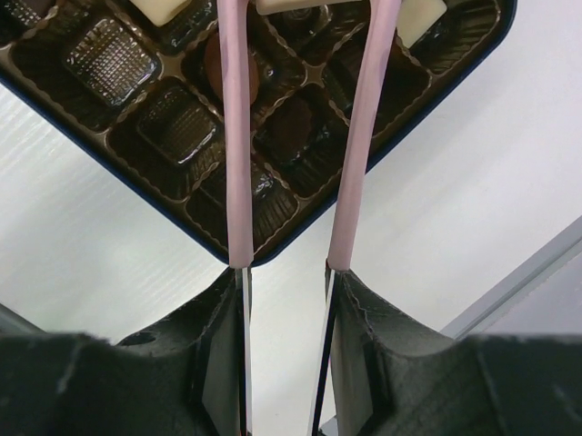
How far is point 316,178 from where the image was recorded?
198 millimetres

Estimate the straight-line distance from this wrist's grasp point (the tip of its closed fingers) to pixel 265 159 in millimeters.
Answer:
64

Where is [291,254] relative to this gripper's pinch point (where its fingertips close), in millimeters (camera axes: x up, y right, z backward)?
(-7, 1, -110)

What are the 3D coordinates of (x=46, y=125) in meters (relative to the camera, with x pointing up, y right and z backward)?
(0.047, -0.125, -0.200)

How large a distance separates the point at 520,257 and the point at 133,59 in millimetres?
304

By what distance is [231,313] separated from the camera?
10.4 centimetres

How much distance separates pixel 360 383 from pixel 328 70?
5.62 inches

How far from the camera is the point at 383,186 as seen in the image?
0.257 metres

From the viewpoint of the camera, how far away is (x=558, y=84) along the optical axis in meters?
0.262

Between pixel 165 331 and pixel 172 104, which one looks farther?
pixel 172 104

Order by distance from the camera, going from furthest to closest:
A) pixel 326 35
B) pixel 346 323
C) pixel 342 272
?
1. pixel 326 35
2. pixel 342 272
3. pixel 346 323

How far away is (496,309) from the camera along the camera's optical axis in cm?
34.5

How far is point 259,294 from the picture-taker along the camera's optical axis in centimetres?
26.4

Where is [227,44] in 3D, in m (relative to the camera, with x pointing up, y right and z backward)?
(0.049, -0.018, -0.110)

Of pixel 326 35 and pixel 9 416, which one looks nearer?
pixel 9 416

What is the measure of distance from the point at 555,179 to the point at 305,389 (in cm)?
24.6

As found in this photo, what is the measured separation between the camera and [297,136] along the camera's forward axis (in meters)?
0.202

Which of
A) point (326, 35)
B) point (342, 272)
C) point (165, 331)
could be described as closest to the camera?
point (165, 331)

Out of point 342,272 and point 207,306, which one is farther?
point 342,272

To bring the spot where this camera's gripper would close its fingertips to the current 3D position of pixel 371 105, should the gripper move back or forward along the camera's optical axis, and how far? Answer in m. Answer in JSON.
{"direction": "back", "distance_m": 0.036}

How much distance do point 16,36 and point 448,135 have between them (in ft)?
0.765

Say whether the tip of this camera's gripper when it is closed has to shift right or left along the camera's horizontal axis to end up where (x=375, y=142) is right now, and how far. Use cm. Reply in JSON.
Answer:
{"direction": "right", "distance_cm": 4.2}

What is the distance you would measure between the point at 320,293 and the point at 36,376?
0.250 metres

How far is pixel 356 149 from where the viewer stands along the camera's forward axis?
11.6cm

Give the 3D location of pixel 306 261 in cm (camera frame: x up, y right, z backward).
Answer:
(-2.9, 1.1, -26.3)

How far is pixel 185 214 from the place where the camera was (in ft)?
0.586
